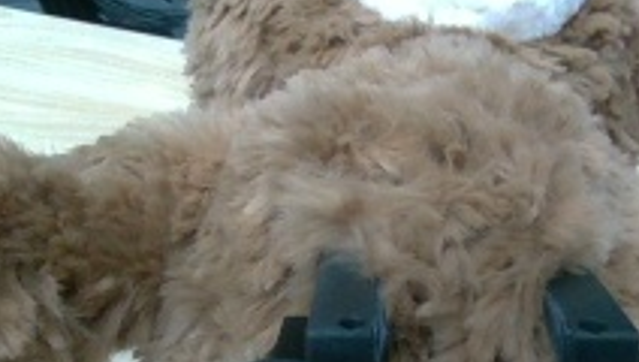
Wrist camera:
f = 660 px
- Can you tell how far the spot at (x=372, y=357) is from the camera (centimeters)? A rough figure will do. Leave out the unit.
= 7
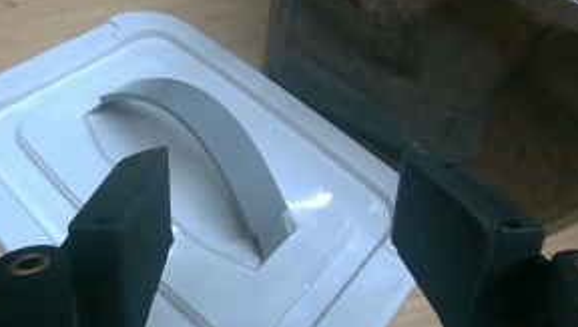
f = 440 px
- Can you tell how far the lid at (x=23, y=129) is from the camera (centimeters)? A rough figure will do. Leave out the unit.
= 22
